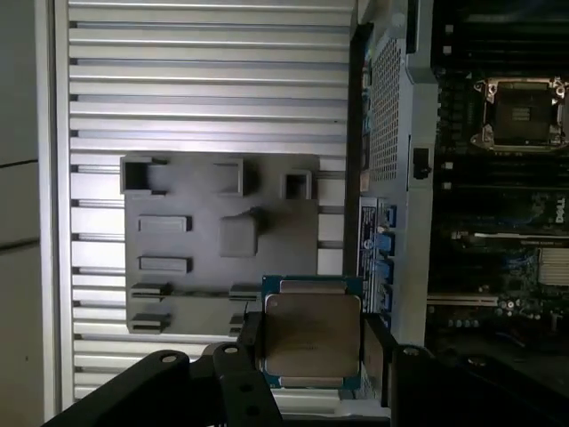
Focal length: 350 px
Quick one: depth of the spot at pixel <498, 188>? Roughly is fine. About 15 in
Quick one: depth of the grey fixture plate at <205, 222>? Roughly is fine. About 16 in
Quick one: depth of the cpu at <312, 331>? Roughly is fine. About 6 in
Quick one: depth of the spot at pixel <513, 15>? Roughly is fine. About 14 in
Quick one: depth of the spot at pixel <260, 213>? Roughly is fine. About 16 in
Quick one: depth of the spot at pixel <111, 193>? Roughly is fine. About 16 in
